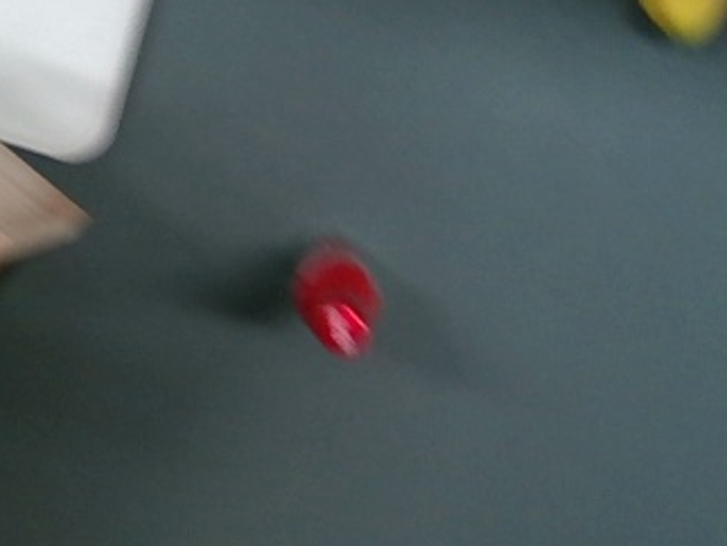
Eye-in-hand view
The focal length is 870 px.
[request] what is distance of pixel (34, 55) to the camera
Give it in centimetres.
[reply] 60.8 cm
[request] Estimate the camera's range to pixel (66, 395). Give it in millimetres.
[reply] 660 mm
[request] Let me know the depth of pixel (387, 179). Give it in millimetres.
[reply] 648 mm
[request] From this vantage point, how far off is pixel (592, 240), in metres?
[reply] 0.671 m
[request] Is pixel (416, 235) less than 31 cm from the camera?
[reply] No
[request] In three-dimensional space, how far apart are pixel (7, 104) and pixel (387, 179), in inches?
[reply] 11.2 in
